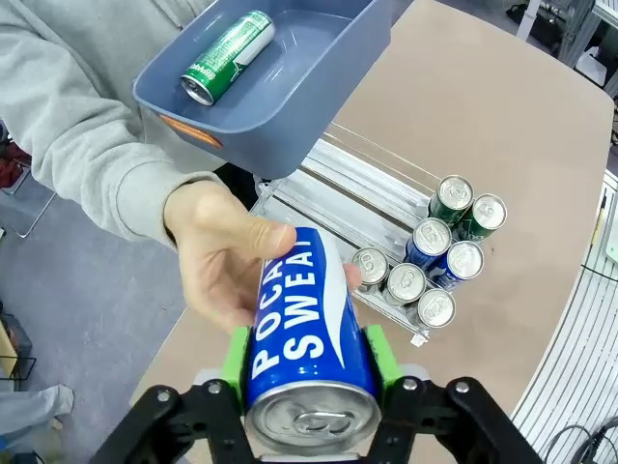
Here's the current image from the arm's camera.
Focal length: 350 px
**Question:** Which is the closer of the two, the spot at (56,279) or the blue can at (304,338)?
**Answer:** The blue can at (304,338)

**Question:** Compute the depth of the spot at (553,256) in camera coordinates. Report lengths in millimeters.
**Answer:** 536 mm

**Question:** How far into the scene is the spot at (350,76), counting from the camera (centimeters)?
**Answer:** 33.5 cm

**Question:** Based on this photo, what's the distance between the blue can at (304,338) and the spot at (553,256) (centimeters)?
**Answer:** 61.6 cm

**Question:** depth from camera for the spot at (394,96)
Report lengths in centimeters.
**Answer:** 66.3 cm

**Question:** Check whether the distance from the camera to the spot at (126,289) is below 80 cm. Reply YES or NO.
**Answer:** NO

